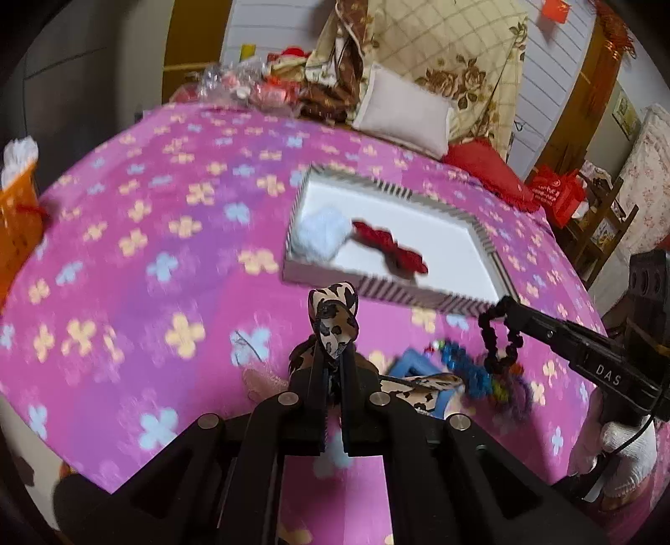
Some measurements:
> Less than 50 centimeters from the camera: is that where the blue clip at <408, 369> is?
yes
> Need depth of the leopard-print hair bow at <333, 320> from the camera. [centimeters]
10.8 centimeters
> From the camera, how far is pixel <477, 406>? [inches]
8.7 inches
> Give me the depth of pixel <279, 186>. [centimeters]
37.6 centimeters
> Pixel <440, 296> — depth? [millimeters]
268 millimeters
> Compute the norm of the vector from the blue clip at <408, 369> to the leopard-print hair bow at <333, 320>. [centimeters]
13.6 centimeters
